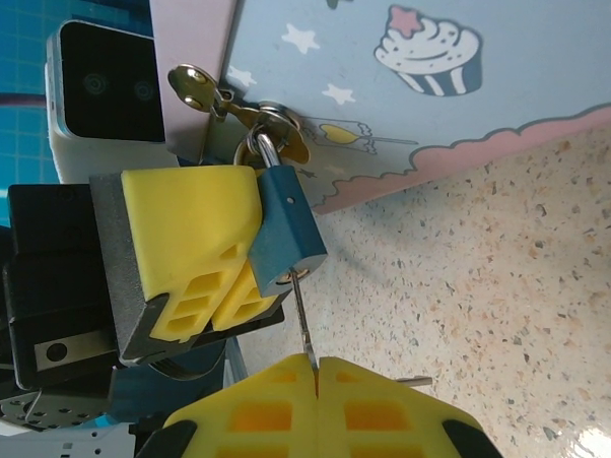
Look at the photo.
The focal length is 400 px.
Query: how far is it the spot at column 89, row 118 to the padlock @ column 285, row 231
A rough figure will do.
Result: 4 inches.
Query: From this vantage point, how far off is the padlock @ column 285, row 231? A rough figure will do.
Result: 4 inches.
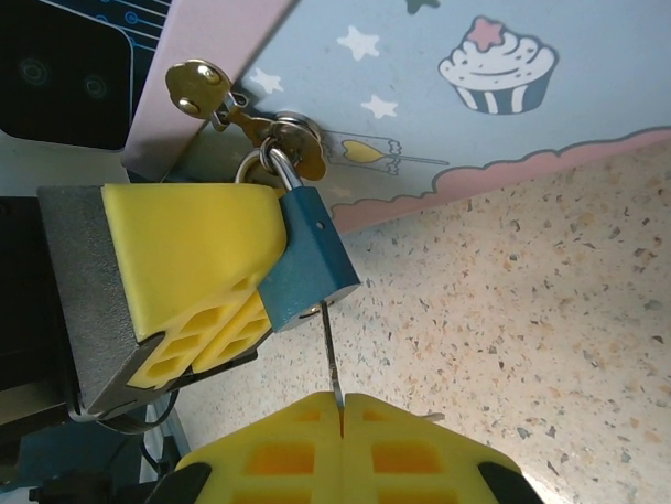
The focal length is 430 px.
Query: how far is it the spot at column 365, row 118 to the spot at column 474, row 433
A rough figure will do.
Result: 5 inches.
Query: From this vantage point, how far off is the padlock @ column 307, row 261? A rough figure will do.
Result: 4 inches.
